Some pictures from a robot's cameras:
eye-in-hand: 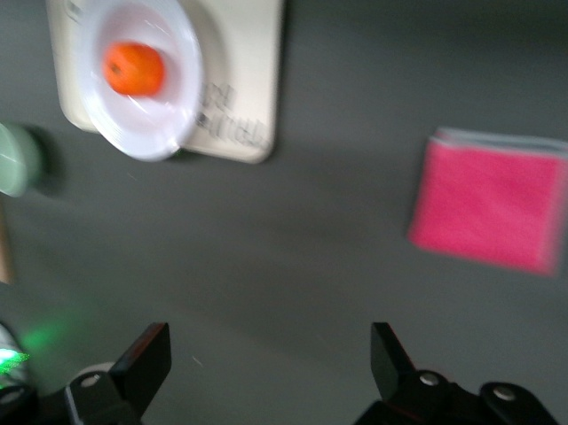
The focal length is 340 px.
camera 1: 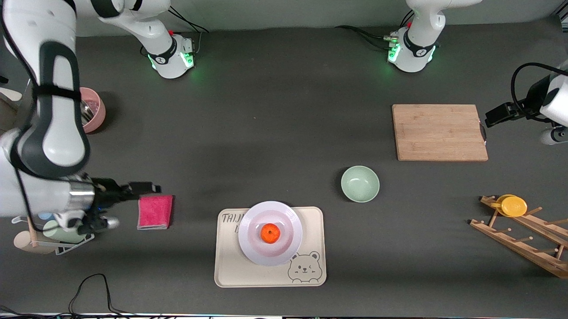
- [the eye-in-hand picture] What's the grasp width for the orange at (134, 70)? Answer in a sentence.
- The width across the orange at (134, 70) works out to 7.7cm.
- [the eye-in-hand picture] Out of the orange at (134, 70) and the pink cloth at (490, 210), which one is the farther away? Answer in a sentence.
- Between the orange at (134, 70) and the pink cloth at (490, 210), the greater distance from the camera belongs to the orange.
